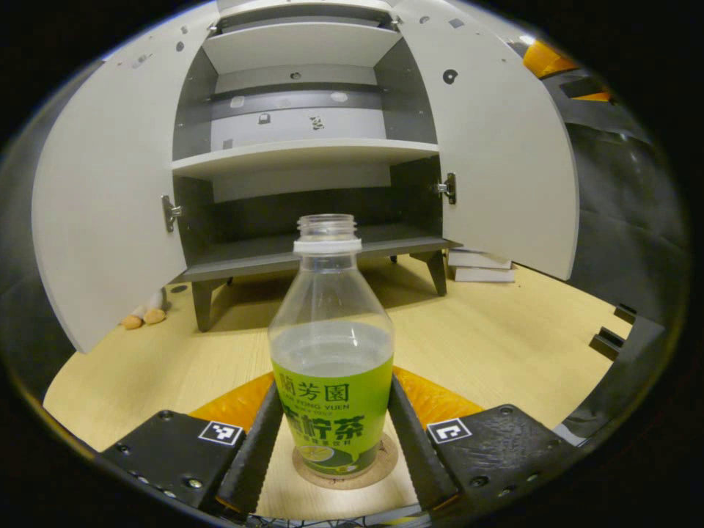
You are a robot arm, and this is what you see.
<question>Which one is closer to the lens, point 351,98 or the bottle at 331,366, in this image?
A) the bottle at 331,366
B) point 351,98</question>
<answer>A</answer>
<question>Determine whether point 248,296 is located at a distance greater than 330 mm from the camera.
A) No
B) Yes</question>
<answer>B</answer>
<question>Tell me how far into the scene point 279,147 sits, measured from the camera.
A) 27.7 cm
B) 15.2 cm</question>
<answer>A</answer>
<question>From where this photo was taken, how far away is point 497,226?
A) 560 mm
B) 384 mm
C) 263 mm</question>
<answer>C</answer>
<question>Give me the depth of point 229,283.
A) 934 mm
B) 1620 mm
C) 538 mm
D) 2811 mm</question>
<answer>C</answer>
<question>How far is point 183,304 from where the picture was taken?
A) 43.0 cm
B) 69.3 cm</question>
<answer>A</answer>
